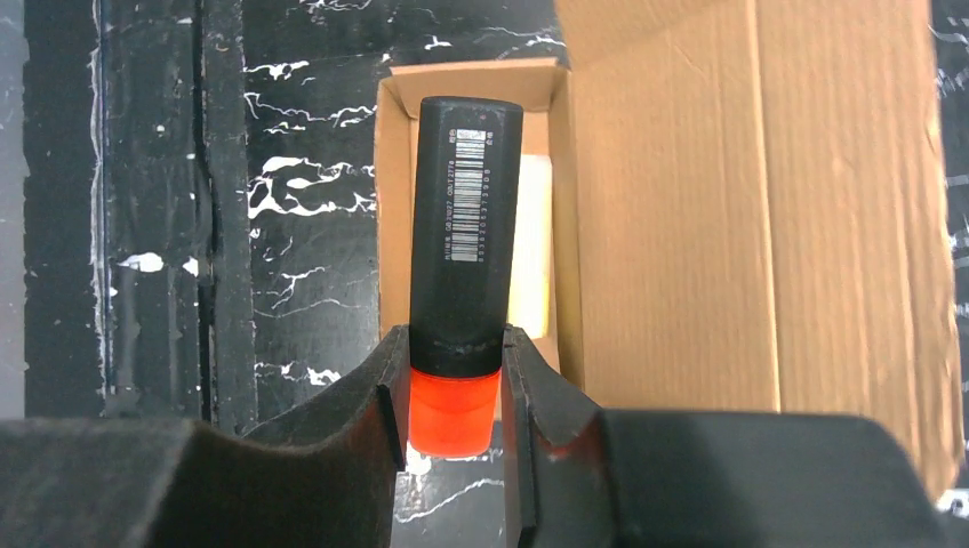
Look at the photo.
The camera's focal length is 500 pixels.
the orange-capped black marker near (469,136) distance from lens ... 5 in
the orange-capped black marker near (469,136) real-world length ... 4 in
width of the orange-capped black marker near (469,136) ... 1 in
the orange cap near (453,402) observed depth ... 5 in
